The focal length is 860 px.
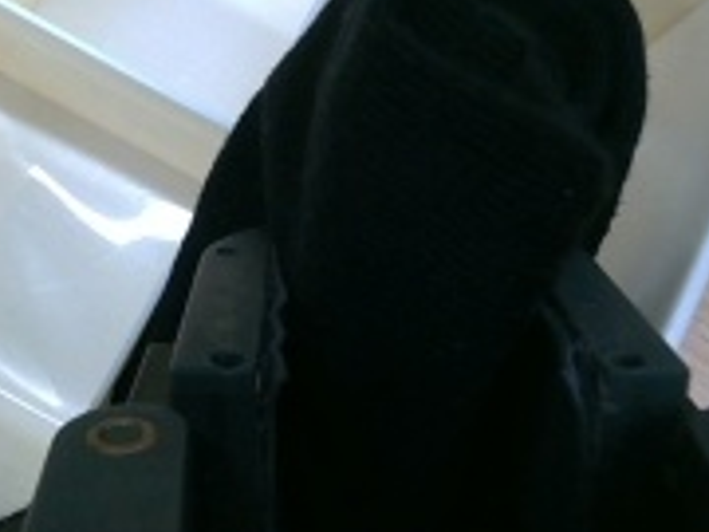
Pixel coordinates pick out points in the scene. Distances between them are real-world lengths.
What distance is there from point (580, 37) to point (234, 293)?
0.139 ft

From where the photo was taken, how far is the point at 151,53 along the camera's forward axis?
0.571ft

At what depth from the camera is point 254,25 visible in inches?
7.00

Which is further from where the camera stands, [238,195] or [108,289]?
[108,289]

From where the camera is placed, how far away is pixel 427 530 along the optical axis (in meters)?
0.083

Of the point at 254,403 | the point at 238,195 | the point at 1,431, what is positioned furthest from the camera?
the point at 1,431

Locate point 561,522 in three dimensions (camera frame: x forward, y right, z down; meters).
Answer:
(0.077, 0.018, 0.023)

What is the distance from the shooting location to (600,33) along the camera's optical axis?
84 millimetres

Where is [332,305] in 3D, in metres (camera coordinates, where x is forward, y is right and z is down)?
(0.081, -0.002, 0.004)

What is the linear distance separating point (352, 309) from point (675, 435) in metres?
0.030

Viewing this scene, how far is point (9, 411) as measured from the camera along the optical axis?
16.2 cm

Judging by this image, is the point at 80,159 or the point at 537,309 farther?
the point at 80,159

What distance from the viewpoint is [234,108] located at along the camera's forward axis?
175 millimetres

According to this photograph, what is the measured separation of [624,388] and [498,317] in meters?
0.013

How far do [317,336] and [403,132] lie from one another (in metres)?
0.021

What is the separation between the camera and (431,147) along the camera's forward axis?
0.076m

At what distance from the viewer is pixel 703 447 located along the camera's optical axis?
6.9 cm
